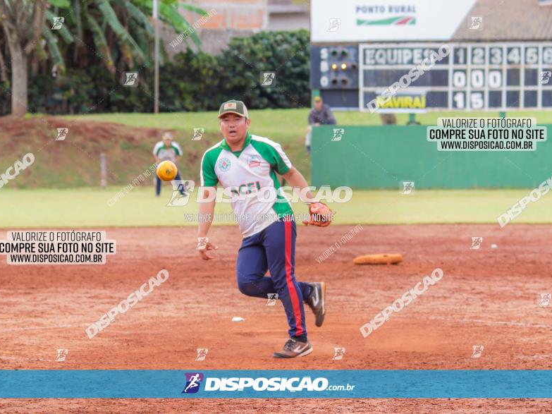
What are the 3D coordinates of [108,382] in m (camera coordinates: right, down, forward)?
(-1.28, 1.34, 7.35)

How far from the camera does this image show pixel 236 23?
53608 mm

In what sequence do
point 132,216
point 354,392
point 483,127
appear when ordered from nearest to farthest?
point 354,392
point 132,216
point 483,127

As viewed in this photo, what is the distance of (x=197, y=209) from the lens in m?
24.5

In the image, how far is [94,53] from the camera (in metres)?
42.9

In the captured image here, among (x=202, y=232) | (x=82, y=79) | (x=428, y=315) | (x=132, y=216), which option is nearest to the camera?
(x=202, y=232)

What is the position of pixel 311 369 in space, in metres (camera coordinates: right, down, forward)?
(0.29, 1.30, 7.69)

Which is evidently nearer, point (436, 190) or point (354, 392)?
point (354, 392)

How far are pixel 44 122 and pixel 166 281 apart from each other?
2452cm

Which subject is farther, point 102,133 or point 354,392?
point 102,133

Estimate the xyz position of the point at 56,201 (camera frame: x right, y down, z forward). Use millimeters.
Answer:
(-6182, -158, 27011)

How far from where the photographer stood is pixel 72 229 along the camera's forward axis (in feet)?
61.7

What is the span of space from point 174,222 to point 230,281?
813 cm

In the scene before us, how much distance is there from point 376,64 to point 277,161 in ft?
65.6

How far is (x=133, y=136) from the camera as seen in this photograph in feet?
119

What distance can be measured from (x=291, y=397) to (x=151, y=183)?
28787 mm

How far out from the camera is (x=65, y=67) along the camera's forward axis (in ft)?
143

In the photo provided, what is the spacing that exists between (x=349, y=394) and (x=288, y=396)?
44cm

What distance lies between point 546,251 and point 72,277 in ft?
26.0

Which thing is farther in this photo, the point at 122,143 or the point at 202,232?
the point at 122,143

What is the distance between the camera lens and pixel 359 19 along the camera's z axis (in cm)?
2779

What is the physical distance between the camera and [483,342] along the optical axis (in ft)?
29.4

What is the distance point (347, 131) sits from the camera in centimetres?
3072
